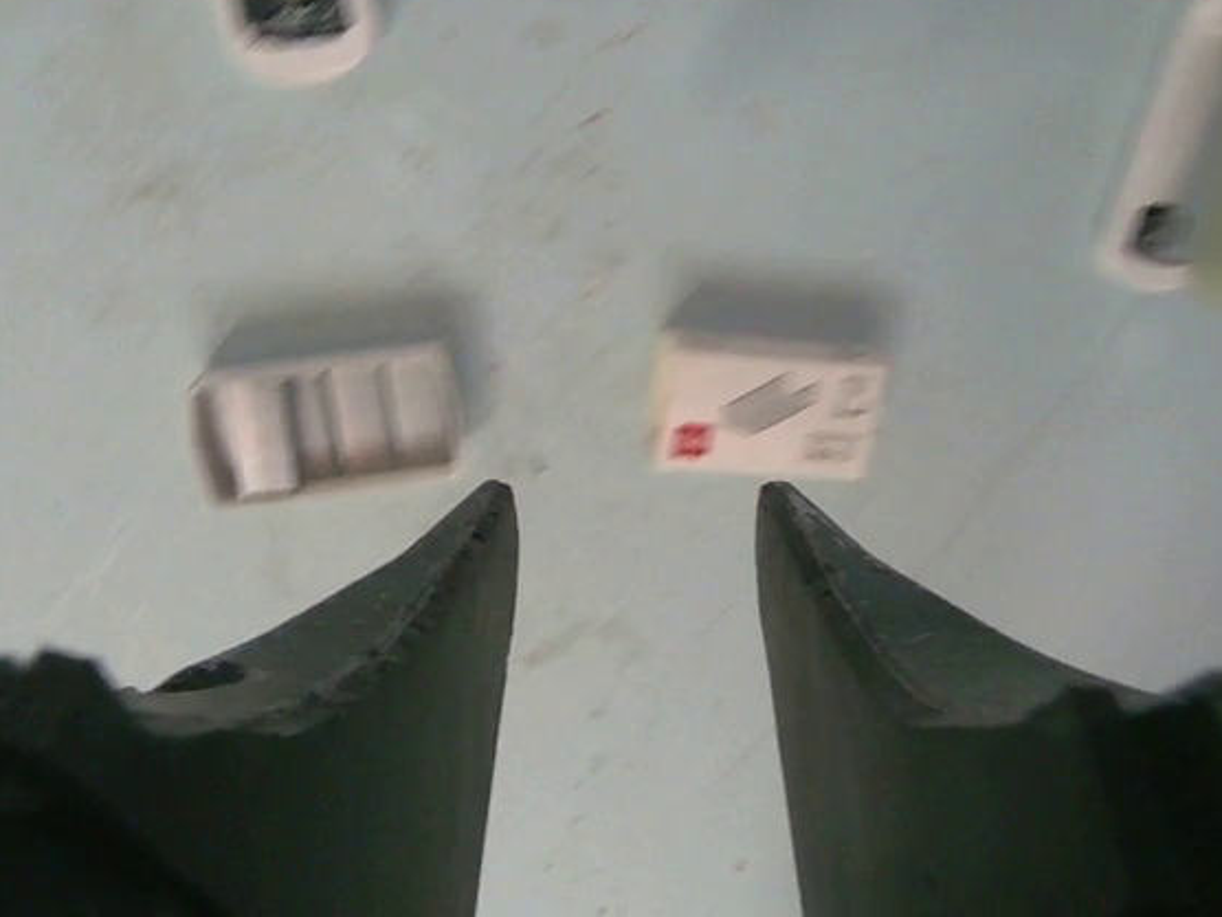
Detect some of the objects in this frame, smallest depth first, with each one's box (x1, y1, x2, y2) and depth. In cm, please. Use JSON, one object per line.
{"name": "white plastic block", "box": [191, 343, 462, 504], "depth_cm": 21.5}
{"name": "small white box", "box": [651, 332, 888, 479], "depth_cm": 22.7}

